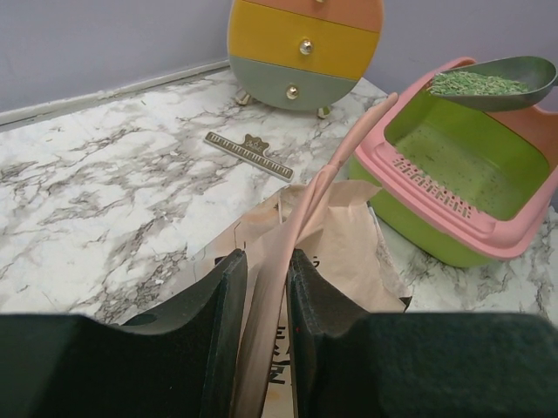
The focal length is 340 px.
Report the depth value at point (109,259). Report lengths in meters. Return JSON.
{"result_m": 0.376}

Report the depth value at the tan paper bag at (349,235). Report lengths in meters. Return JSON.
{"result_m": 0.186}

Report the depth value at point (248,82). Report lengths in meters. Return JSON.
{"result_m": 0.558}

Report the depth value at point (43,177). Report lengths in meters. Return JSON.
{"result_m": 0.419}

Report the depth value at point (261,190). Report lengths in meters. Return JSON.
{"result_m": 0.494}

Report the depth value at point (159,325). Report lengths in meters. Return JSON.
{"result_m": 0.067}

